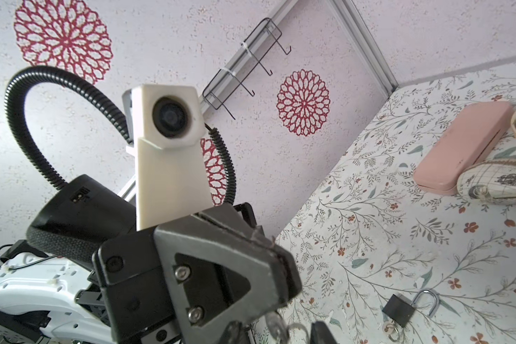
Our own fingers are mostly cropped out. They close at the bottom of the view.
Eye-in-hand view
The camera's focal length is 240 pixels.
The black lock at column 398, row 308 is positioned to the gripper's right.
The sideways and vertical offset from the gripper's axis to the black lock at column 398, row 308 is 0.165 m to the right and 0.177 m down.
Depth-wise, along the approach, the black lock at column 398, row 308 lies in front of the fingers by 0.157 m.
